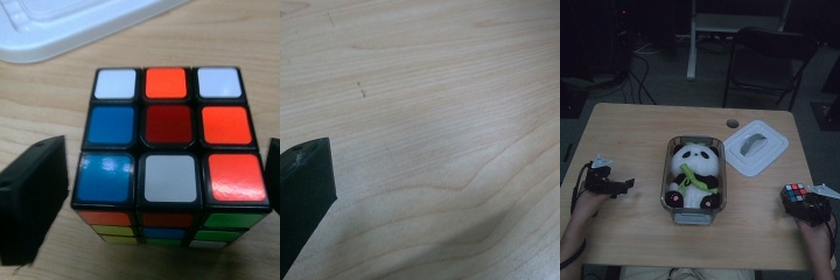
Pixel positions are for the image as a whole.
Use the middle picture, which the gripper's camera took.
Input: How far does the camera sit from the surface at (503, 122) in millimeters?
Output: Approx. 145 mm
Input: How far from the camera would you say the surface at (289, 54) is in millimeters?
Output: Approx. 157 mm
Input: How far does the surface at (322, 39) lie from the point of view of this shot in millimeters?
Output: Approx. 166 mm
Input: From the camera, how far is the surface at (421, 78) in millimeters?
Output: Approx. 156 mm
